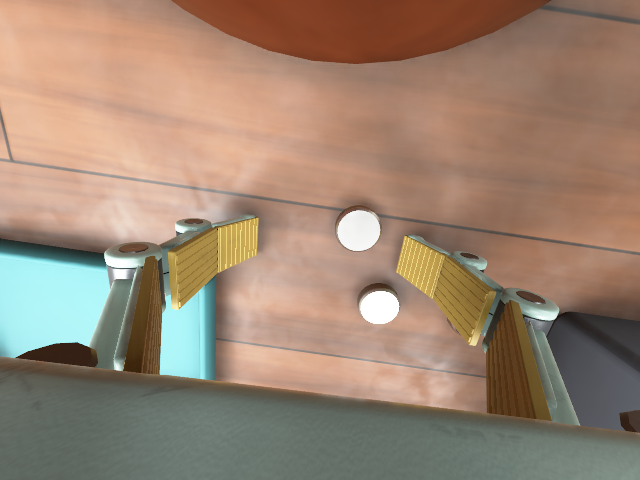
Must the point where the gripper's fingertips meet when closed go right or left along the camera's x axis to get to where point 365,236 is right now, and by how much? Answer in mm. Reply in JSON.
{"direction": "right", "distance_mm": 28}

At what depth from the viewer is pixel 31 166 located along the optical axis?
194 mm

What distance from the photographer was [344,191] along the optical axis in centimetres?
19.1

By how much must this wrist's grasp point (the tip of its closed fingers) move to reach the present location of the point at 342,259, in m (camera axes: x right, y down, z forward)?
(0.012, 0.011, 0.009)

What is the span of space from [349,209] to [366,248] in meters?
0.03

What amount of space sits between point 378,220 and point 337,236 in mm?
33

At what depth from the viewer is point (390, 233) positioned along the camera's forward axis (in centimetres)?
20.0

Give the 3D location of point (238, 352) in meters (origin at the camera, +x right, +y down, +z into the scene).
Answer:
(-0.079, 0.109, 0.244)

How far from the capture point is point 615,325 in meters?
0.20

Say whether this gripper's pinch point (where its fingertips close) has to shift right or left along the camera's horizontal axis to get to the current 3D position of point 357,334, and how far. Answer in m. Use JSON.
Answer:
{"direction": "right", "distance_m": 0.028}

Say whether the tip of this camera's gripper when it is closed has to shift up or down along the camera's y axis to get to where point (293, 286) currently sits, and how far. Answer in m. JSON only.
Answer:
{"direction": "down", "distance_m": 0.036}

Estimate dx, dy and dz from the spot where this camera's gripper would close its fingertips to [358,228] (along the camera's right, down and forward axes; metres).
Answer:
(0.022, -0.013, -0.010)

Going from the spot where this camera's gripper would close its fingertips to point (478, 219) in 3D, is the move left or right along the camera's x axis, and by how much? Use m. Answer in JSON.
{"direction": "right", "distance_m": 0.115}

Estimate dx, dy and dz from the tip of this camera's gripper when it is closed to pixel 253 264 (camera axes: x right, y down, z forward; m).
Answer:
(-0.063, 0.016, 0.014)

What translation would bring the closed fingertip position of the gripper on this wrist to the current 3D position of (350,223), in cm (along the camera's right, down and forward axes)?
(1.6, -1.7, -1.1)

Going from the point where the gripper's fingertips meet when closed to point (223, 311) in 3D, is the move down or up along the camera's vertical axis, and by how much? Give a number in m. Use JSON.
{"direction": "down", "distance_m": 0.060}

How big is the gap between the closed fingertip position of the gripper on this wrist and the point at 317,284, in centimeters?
3.9

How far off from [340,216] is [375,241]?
33 mm

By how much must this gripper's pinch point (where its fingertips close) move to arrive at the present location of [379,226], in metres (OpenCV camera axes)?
(0.038, -0.015, -0.011)

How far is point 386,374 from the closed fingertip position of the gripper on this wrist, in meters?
0.15
